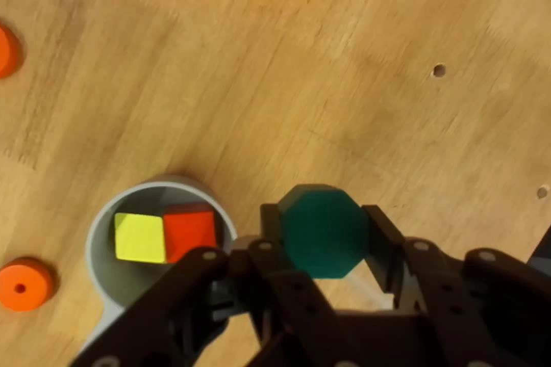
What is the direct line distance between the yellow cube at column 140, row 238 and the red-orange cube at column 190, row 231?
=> The distance is about 3.0 cm.
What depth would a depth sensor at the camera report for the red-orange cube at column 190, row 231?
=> Looks like 23.7 cm.
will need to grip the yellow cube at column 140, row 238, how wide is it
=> I'd estimate 3.0 cm.
